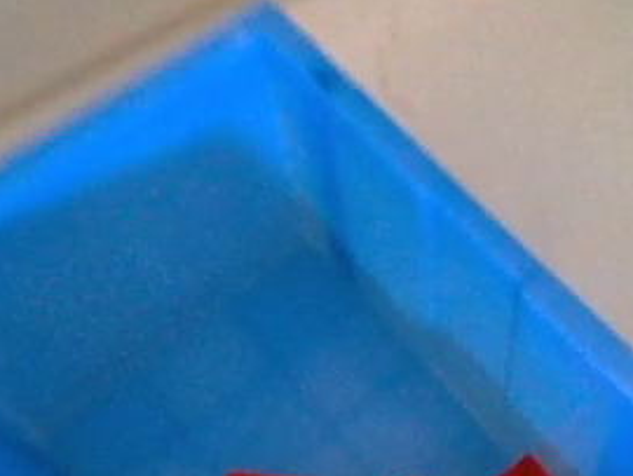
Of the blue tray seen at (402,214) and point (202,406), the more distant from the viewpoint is point (202,406).
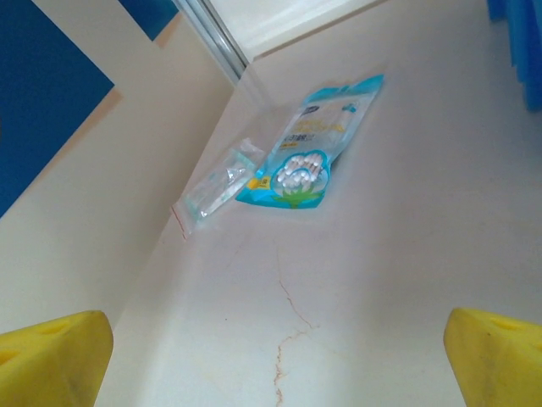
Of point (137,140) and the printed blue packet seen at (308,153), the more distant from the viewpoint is point (137,140).
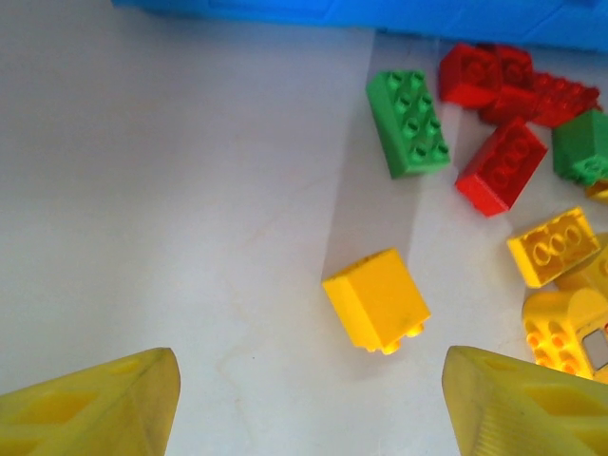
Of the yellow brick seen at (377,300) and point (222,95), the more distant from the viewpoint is point (222,95).
